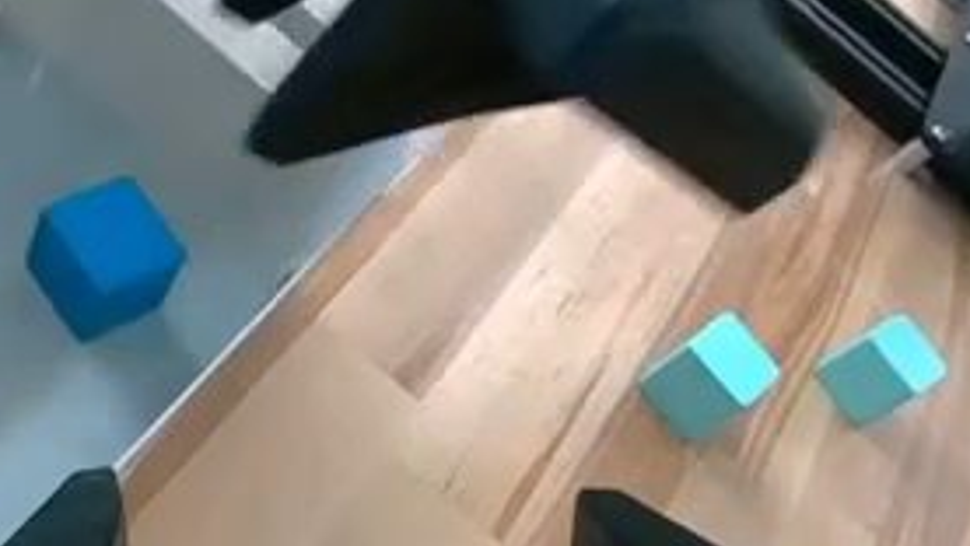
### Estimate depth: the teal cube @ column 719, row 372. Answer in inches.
roughly 15.2 inches

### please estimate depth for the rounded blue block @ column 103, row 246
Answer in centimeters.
roughly 30.5 centimeters

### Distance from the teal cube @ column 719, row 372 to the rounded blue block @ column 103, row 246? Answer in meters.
roughly 0.212 meters

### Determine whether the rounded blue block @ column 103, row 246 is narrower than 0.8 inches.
no

